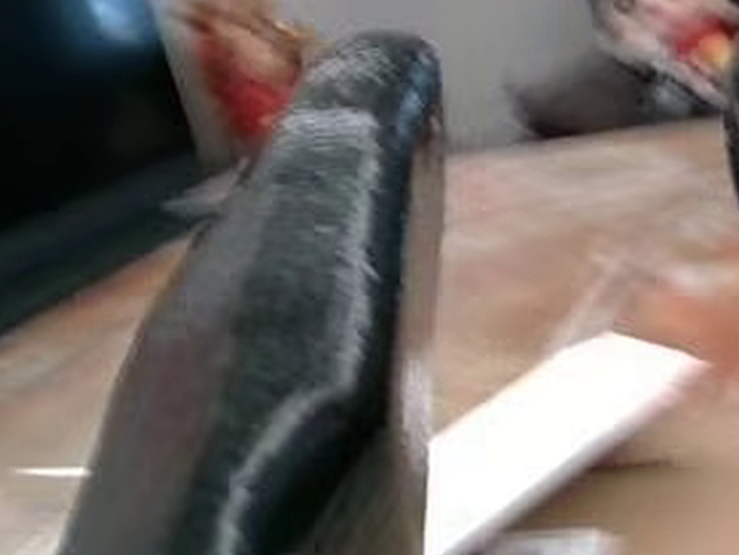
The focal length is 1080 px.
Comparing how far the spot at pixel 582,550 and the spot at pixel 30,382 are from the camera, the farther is the spot at pixel 30,382.
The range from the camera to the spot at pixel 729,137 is 9.3 cm.
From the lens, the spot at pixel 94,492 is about 7.0 cm away.
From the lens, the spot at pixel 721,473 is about 42.0 cm away.
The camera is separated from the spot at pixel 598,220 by 85.2 cm.
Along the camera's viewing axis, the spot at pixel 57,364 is 88.4 cm out.
